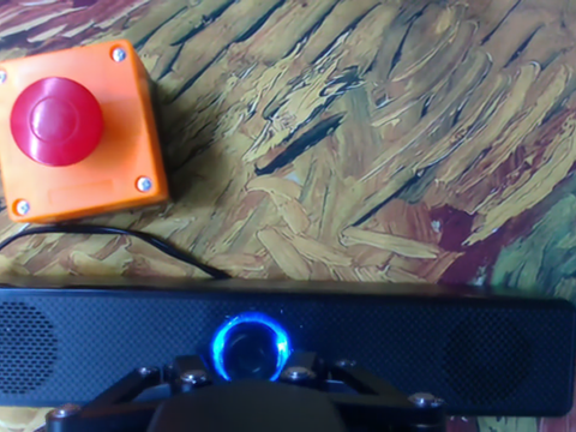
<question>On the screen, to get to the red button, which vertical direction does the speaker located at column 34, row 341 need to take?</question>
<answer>Up</answer>
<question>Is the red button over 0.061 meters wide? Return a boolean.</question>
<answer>False</answer>
